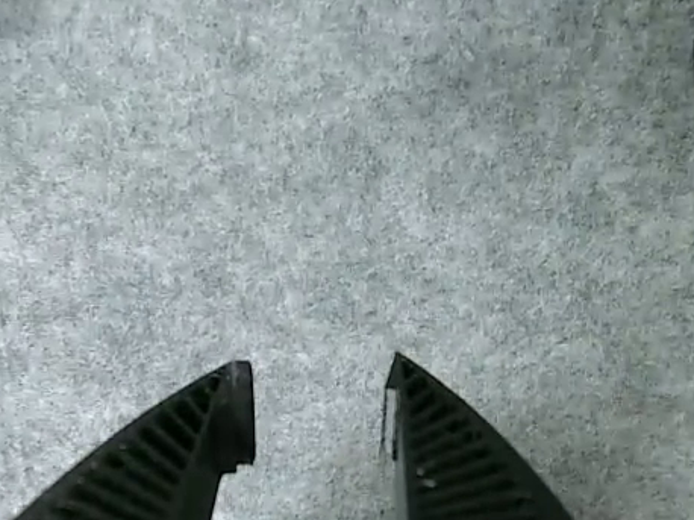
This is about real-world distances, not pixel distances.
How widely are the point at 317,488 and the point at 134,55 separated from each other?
0.501 ft

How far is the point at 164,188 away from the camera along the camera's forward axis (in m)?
0.211

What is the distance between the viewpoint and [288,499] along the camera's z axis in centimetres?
23.5

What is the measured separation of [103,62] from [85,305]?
0.249ft

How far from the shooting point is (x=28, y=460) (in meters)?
0.226

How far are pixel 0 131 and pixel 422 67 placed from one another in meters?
0.129

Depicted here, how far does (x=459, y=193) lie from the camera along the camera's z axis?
0.219 m

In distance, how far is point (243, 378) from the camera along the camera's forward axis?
4.93 inches

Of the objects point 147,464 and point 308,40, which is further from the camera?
point 308,40

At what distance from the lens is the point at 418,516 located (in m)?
0.090

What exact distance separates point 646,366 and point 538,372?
34 mm

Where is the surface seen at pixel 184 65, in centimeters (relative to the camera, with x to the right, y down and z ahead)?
(-4.9, -5.8, 20.4)

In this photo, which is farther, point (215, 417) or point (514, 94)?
point (514, 94)

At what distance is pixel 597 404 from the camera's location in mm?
236

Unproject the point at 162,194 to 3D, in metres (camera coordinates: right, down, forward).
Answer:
(-0.057, -0.020, 0.211)

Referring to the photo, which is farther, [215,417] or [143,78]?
[143,78]

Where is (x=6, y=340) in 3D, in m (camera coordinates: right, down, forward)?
(-0.111, 0.026, 0.217)

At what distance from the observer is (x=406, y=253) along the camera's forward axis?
0.222m

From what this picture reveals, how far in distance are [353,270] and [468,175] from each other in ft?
0.151

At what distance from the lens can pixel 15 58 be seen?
0.200m
